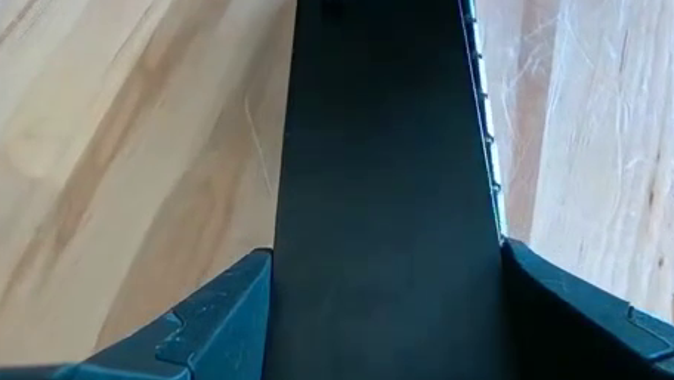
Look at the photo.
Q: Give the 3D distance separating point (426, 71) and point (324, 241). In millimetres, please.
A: 53
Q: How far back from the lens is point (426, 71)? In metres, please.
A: 0.122
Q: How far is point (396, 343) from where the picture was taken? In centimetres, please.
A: 8.8
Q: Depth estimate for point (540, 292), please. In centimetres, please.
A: 8.2
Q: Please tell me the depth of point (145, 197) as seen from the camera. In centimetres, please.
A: 18.6
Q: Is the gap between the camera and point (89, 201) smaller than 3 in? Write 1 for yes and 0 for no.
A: 0
